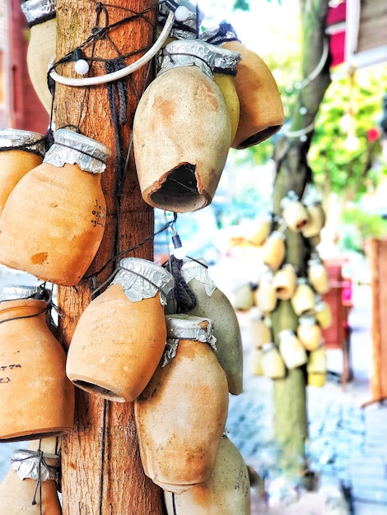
The terracotta pot at <182, 409> lies at roughly 1144 millimetres from the camera.
Based on the photo, the length of the silver foil lid at <77, 151> is estimated at 72 millimetres.
The longest measurement of the terracotta pot at <182, 409> is around 222 millimetres.
Width-wise, the terracotta pot at <182, 409> comes in at 115 millimetres.
As the crow flies, the terracotta pot at <182, 409> to the silver foil lid at <77, 151> is 347 millimetres.
The silver foil lid at <77, 151> sits 1142 millimetres from the camera.
